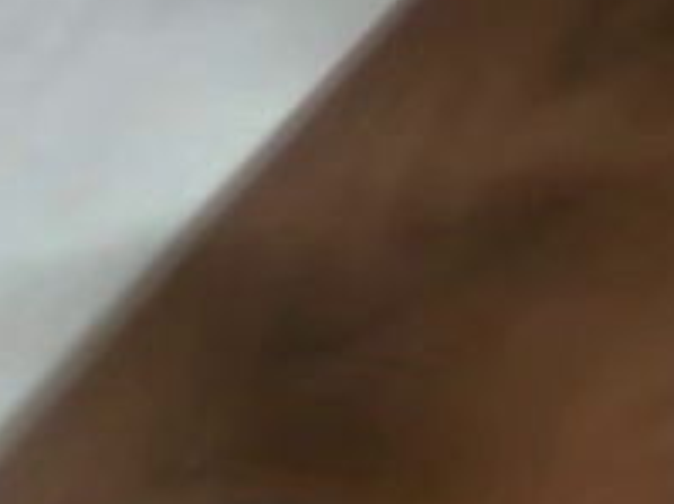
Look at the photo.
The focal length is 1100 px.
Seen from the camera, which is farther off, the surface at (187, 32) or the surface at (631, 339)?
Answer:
surface at (187, 32)
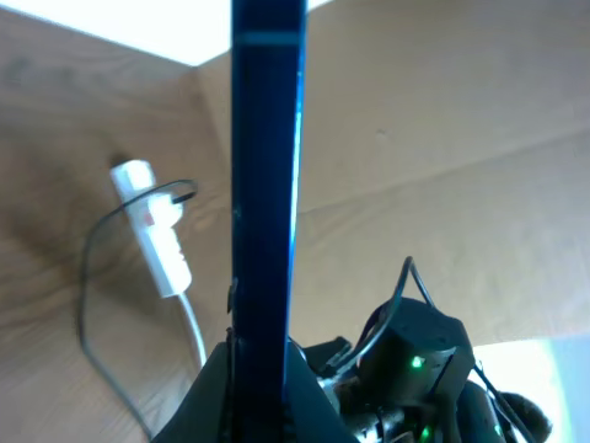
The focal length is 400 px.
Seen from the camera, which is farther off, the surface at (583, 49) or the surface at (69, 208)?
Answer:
surface at (583, 49)
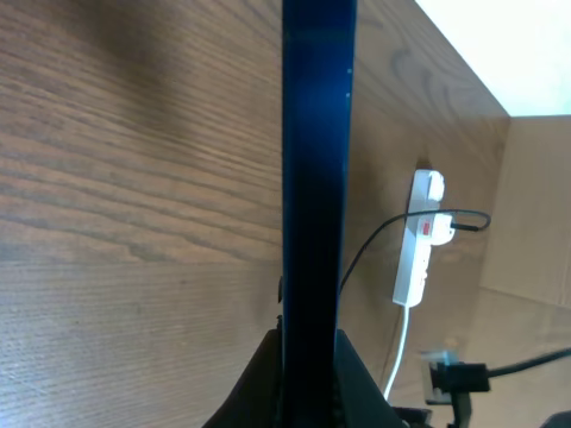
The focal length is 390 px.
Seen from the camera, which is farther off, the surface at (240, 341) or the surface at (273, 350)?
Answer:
surface at (240, 341)
